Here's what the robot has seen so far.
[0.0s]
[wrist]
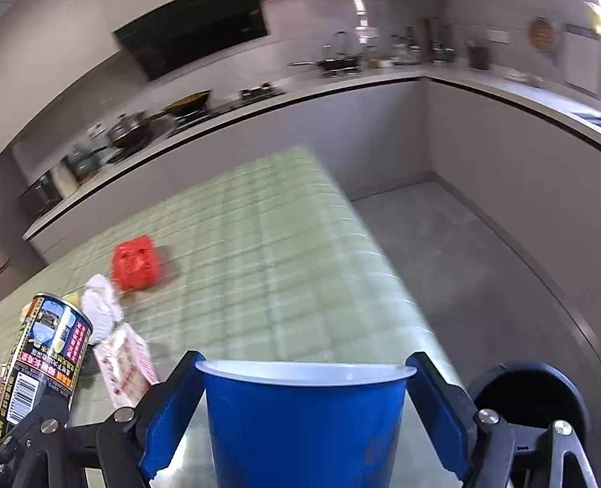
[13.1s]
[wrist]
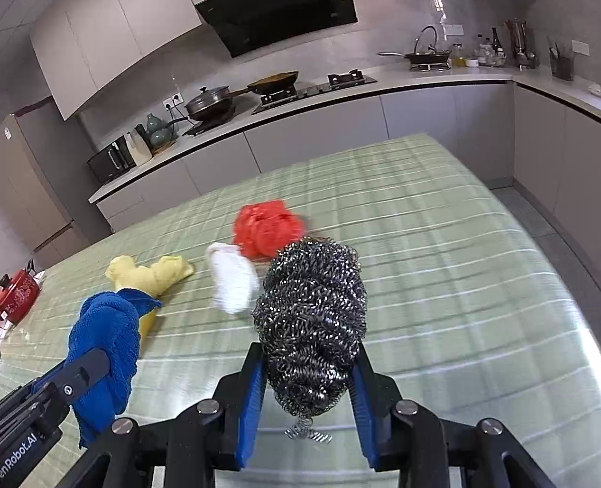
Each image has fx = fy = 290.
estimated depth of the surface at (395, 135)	1486 millimeters
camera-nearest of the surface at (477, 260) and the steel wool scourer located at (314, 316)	the steel wool scourer located at (314, 316)
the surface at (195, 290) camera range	332 millimeters
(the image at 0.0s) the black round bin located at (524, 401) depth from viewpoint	326 millimeters
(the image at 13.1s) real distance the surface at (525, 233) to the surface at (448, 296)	131 millimeters
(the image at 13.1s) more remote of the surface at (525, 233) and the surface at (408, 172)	the surface at (408, 172)
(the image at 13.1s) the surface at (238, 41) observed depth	1537 millimeters
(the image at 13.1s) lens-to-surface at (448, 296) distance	215 millimeters
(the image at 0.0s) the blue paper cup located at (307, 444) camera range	65 millimeters
